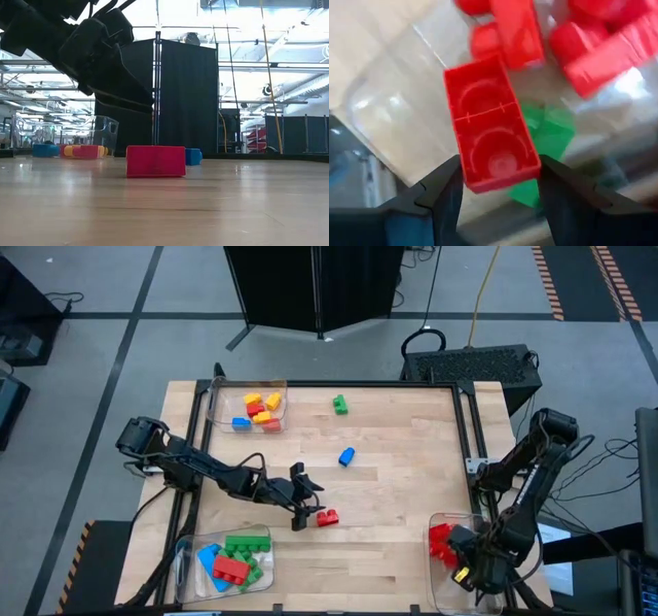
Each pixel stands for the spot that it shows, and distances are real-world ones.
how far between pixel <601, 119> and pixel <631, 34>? 7.0 centimetres.
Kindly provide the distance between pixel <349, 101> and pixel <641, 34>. 20.7 centimetres.
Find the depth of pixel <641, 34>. 10.4 centimetres.
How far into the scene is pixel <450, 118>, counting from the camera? 17.6 centimetres.
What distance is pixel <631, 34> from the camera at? 10.4 centimetres.
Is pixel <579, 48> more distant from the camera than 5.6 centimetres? Yep.
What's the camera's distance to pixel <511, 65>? 11.7 centimetres.
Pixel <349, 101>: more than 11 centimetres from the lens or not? Yep.
